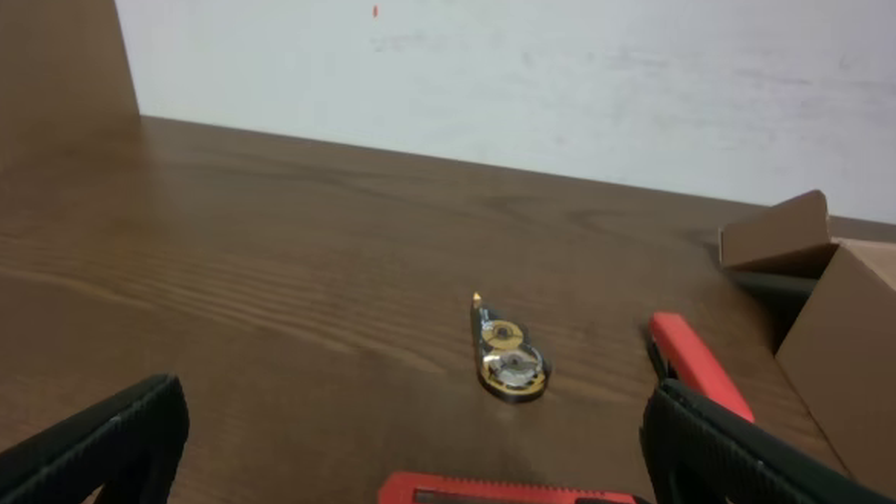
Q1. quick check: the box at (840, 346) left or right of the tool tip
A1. right

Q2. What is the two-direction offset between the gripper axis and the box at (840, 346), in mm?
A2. 257 right and 120 down

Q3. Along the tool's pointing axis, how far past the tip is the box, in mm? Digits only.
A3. 165

